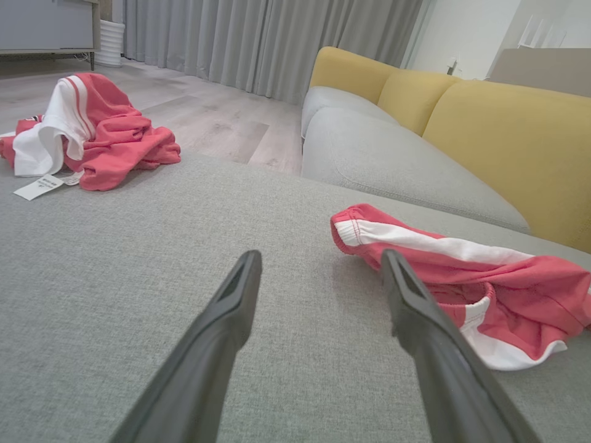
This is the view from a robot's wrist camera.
- Is the separation between the yellow upholstered backrest at pixel (572, 153) and the camera under 2 m? Return a boolean.
- true
- what's the real distance the yellow upholstered backrest at pixel (572, 153) to the spot at (143, 78)
- 3.06 m
- Checking: how far is the spot at (342, 93) from my camera right now?
- 2.34 m
- How much more depth does the spot at (398, 29) have than the spot at (358, 419)?
- 3.11 m
